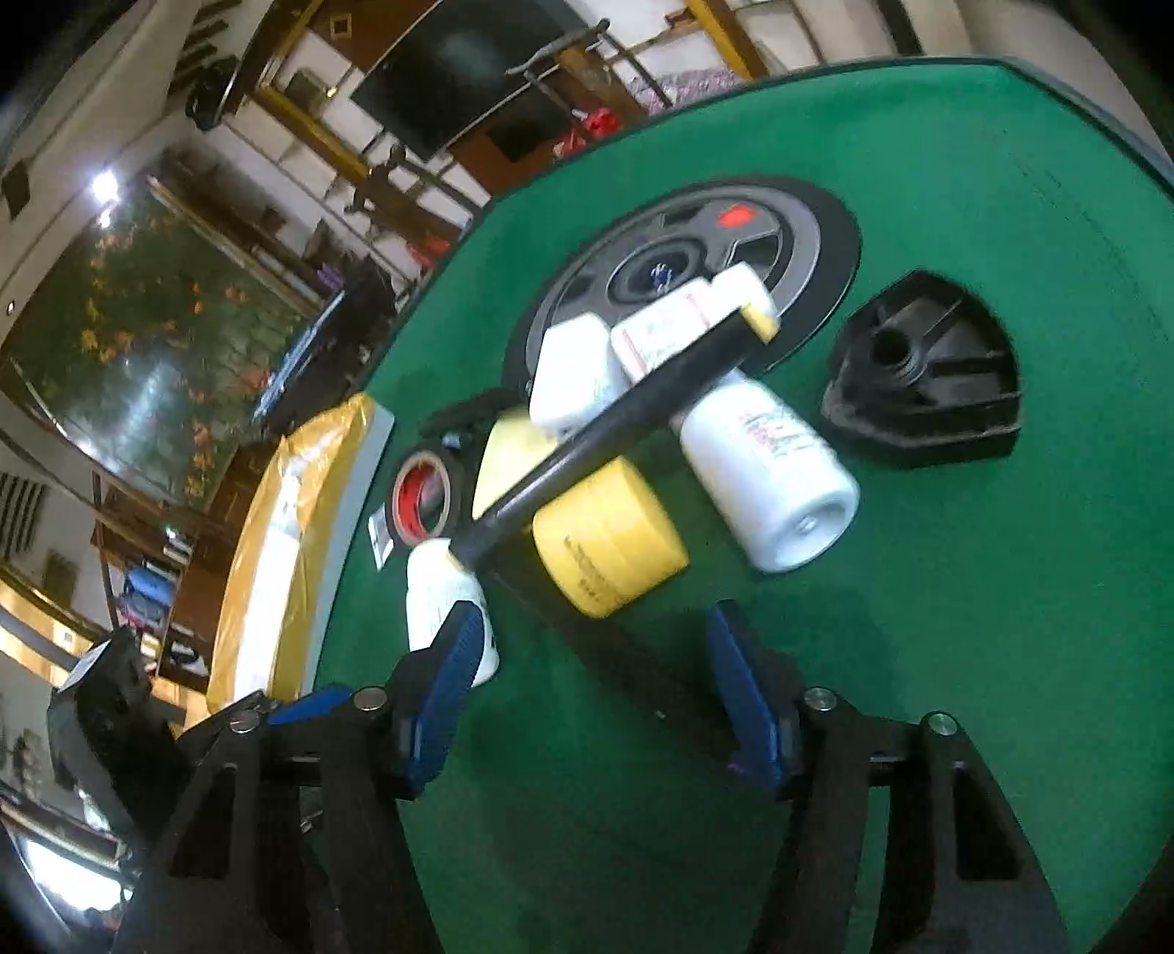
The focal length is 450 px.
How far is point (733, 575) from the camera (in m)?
0.13
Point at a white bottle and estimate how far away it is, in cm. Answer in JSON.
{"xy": [780, 488], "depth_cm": 10.1}
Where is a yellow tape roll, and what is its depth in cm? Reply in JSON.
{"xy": [605, 541], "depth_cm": 12.0}
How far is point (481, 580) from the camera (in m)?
0.19
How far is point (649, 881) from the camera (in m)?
0.09
